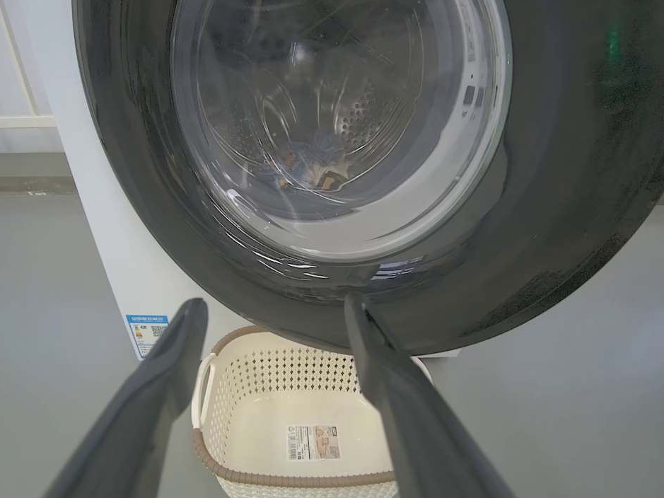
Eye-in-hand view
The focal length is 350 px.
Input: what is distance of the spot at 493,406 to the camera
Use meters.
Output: 0.600 m
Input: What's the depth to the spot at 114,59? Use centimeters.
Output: 28.8 cm
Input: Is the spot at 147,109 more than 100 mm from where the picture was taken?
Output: yes
